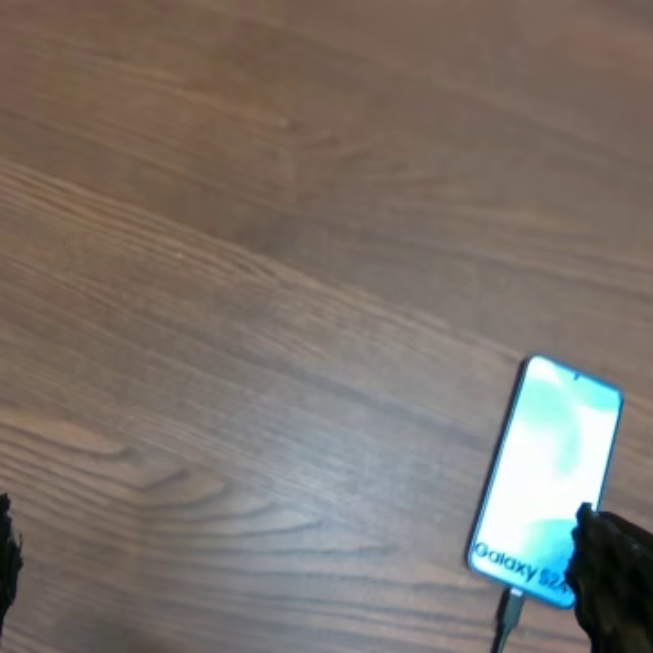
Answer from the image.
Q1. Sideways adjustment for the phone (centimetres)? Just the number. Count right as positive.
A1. +17.6

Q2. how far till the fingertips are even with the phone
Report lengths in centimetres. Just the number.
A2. 25.5

